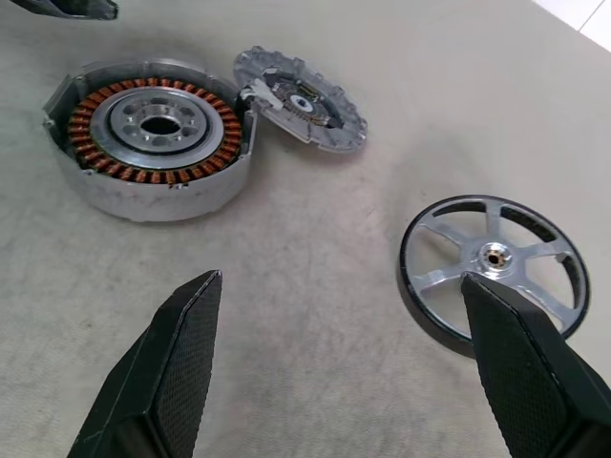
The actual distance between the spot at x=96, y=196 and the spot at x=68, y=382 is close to seven centimetres.
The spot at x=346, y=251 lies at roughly eighteen centimetres from the camera.
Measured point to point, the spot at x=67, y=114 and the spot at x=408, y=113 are twenty-one centimetres apart.
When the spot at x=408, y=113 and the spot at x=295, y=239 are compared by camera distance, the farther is the spot at x=408, y=113.
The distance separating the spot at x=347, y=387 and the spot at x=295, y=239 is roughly seven centimetres.
